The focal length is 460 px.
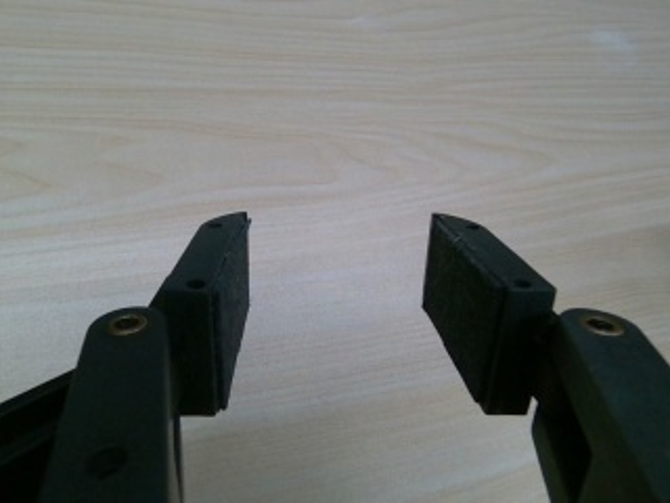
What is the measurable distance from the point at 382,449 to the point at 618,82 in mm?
299

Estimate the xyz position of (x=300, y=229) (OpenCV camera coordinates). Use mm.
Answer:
(-14, -9, 184)

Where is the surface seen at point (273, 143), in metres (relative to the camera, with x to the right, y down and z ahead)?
(-0.028, -0.049, 0.204)

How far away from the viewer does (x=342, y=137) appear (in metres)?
0.218

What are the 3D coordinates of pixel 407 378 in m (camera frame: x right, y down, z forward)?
(0.025, 0.045, 0.163)

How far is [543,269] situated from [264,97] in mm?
152

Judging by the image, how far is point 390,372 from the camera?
162mm

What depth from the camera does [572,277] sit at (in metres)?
0.209

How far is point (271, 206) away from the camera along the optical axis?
0.611 ft

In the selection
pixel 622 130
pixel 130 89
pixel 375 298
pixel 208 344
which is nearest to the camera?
pixel 208 344

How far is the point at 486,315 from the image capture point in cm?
8.3

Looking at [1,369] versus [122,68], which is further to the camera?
[122,68]

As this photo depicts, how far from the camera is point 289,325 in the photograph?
16.2cm

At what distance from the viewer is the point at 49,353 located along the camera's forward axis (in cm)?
13.6

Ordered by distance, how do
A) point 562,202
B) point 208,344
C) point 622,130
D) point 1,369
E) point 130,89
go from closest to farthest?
point 208,344, point 1,369, point 130,89, point 562,202, point 622,130

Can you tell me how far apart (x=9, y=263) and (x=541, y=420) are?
6.38 inches

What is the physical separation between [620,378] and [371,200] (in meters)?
0.146

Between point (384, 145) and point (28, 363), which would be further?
point (384, 145)

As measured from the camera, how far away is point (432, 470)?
0.149 m

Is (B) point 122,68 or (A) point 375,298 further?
(B) point 122,68

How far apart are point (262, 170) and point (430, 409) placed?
0.380ft

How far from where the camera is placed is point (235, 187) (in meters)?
0.187

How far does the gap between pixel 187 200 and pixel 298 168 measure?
0.051 m
